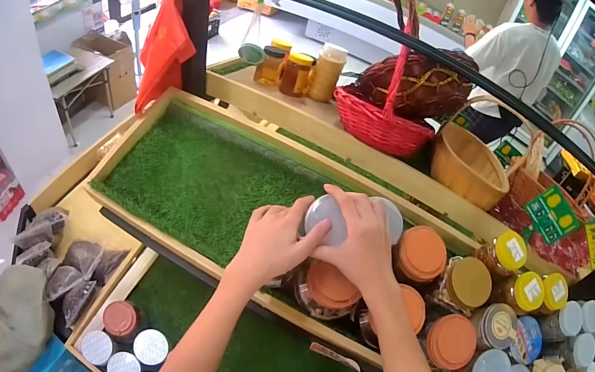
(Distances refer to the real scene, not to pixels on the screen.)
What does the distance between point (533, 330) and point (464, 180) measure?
0.378 meters

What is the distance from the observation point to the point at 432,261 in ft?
1.821

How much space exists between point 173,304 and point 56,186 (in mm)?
674

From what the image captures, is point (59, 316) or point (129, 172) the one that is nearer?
point (129, 172)

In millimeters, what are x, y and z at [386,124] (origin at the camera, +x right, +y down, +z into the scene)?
(192, -133, 718)

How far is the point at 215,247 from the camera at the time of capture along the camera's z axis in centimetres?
64.2

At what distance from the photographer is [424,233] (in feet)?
1.891

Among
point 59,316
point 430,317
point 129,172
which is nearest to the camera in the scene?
point 430,317

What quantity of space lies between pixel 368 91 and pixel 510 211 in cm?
49.4

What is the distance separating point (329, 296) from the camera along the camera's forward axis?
514 millimetres

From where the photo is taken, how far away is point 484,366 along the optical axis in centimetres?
46.8

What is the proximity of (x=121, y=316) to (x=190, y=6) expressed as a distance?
2.496 ft

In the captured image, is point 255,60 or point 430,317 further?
point 255,60

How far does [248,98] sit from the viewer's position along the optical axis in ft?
2.754

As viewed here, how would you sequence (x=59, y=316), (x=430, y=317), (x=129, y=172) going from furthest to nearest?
(x=59, y=316) → (x=129, y=172) → (x=430, y=317)

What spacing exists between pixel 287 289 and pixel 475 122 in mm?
1564

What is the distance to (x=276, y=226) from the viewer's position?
0.476 meters

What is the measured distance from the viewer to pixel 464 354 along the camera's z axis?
478mm

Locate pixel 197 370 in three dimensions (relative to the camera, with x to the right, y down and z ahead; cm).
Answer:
(-12.6, 23.7, 38.2)

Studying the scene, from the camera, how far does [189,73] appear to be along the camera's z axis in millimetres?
760

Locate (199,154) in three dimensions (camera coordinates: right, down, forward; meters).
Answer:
(-0.216, -0.073, 0.739)

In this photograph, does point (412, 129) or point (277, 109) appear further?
point (277, 109)

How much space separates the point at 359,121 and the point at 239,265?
1.491 ft
